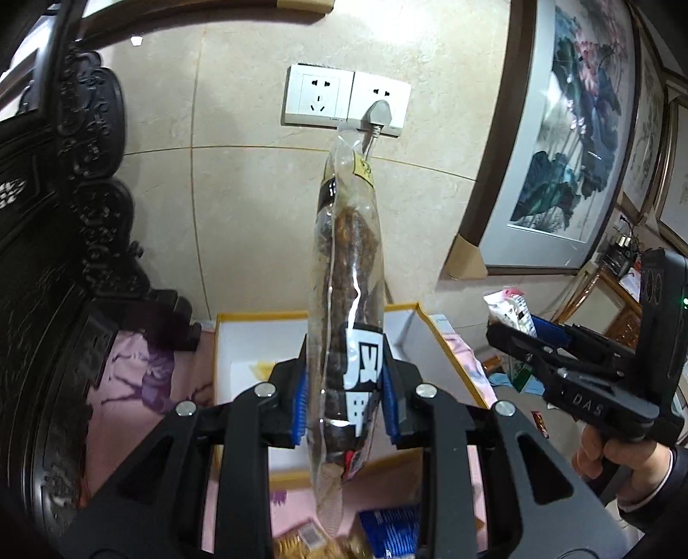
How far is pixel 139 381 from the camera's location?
1.034 ft

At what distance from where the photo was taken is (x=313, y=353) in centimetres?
9.5

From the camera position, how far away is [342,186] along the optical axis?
10.3 centimetres

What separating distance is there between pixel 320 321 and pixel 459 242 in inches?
17.88

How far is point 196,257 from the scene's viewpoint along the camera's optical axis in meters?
0.394

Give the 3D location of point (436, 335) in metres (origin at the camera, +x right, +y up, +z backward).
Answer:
(0.144, -0.096, -0.385)

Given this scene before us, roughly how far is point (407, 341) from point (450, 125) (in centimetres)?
38.7

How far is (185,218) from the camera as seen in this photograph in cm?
35.2

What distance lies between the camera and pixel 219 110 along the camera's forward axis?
0.905ft

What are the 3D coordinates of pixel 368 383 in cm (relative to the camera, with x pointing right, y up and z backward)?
(0.9, -4.0, -9.1)

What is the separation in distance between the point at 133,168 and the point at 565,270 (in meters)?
1.127

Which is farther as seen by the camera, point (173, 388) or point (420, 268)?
point (420, 268)

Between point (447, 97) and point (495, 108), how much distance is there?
10.6 cm

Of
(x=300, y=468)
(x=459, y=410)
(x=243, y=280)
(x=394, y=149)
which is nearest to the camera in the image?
(x=459, y=410)

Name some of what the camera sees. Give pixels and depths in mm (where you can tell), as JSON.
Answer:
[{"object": "clear snack bag", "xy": [348, 275]}, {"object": "wall socket", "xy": [346, 100], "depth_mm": 303}]

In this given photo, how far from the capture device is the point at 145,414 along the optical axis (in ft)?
0.908

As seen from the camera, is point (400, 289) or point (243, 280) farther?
point (400, 289)

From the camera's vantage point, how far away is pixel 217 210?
0.360 m
